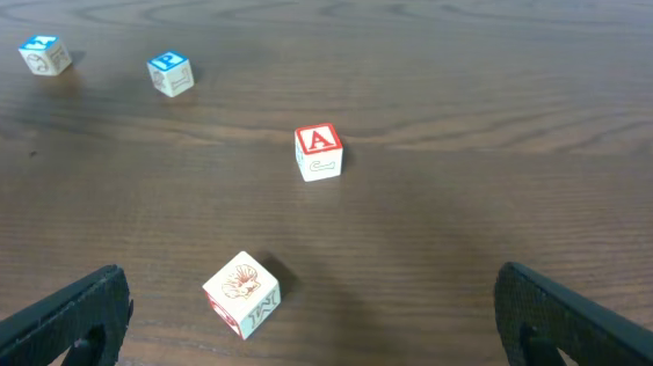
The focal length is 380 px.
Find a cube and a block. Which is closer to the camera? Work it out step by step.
Cube: at (43, 49), depth ≈ 37.8 cm
Block: at (241, 290), depth ≈ 20.3 cm
Depths: 20.3 < 37.8
Closer: block
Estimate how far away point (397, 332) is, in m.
0.215
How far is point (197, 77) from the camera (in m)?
0.394
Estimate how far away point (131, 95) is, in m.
0.373
